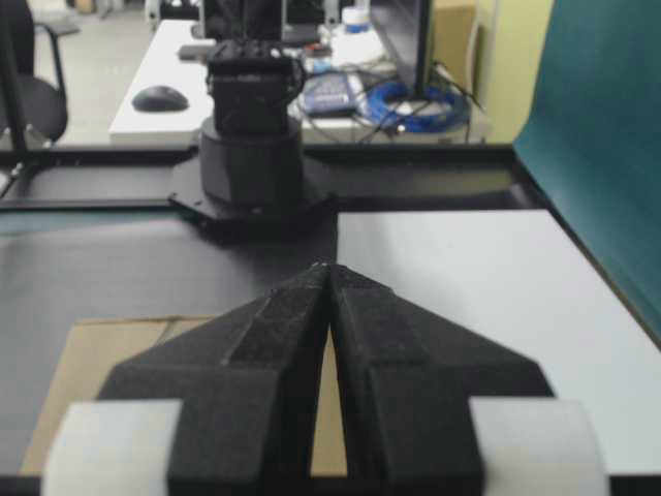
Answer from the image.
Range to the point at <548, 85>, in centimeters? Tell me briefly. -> The camera is separated from the point at <548, 85> by 86.8 cm.
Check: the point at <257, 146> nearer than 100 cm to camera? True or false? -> True
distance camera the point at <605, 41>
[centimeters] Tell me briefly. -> The camera sees the point at <605, 41> at a depth of 72.0 cm.
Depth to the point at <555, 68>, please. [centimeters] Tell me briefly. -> Seen from the camera, the point at <555, 68> lies at a depth of 84.9 cm.
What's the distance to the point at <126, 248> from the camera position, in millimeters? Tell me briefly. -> Looking through the camera, the point at <126, 248> is about 719 mm away.
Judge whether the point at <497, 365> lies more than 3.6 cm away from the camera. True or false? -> True
